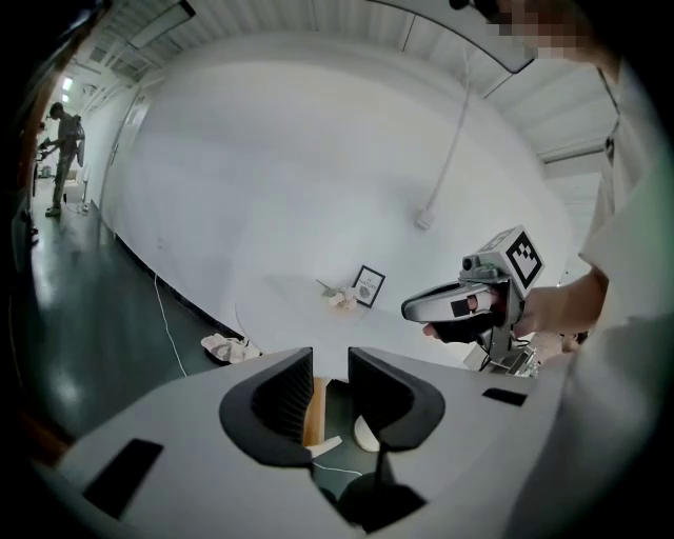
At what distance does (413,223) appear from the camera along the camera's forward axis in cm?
84.8

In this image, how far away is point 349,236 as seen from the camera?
882 millimetres

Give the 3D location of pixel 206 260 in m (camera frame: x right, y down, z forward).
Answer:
(-0.914, -0.061, 0.956)

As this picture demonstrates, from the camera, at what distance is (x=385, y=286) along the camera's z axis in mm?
929

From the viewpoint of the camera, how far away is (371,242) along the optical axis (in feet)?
2.896

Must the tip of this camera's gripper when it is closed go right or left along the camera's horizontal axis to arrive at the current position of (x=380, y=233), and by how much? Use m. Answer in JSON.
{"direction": "right", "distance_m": 0.250}

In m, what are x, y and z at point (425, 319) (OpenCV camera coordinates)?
(0.111, 0.062, 0.174)

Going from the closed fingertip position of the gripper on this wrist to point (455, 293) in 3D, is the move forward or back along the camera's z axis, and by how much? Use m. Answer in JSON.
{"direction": "forward", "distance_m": 0.050}

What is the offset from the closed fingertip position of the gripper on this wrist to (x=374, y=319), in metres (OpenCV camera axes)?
(0.203, 0.218, 0.710)

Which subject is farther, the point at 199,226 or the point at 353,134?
the point at 199,226

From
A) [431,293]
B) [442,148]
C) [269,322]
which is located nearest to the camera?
[431,293]

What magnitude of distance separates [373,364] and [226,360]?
122.9 centimetres

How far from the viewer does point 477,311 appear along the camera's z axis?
150 millimetres

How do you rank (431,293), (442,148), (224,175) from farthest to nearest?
(224,175), (442,148), (431,293)

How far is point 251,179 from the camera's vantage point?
83.6 cm

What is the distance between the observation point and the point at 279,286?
667 mm

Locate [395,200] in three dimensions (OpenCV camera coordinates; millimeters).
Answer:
(341, -389, 828)

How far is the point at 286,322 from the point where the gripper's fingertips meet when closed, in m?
0.416

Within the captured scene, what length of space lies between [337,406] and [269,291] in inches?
35.48

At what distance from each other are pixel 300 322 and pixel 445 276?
92.2 centimetres

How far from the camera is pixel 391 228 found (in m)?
0.861

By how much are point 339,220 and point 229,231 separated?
2.342 feet

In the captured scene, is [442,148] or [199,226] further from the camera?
[199,226]

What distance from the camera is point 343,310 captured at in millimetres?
733

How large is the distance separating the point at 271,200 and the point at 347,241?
0.510 metres

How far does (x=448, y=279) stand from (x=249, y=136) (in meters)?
1.588
